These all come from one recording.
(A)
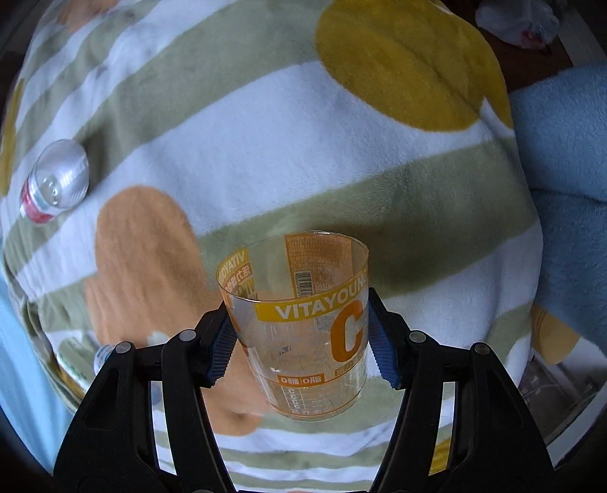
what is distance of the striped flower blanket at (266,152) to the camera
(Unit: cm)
12.4

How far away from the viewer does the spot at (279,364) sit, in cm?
8.4

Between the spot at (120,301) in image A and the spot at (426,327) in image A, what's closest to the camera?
spot at (426,327) in image A

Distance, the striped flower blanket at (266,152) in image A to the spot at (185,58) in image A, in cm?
10.2

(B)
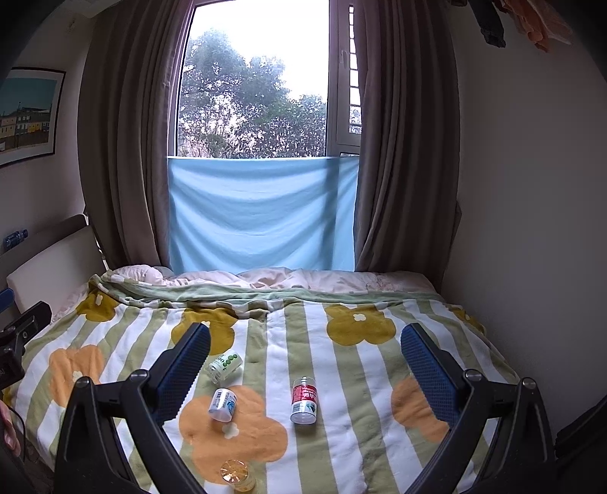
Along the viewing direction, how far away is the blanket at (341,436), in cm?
43.7

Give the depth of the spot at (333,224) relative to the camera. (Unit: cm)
114.9

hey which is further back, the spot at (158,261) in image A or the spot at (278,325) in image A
spot at (158,261) in image A

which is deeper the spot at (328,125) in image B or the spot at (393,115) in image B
spot at (328,125) in image B

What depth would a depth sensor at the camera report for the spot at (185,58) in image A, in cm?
11.2

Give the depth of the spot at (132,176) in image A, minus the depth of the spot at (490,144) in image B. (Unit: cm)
-40.6

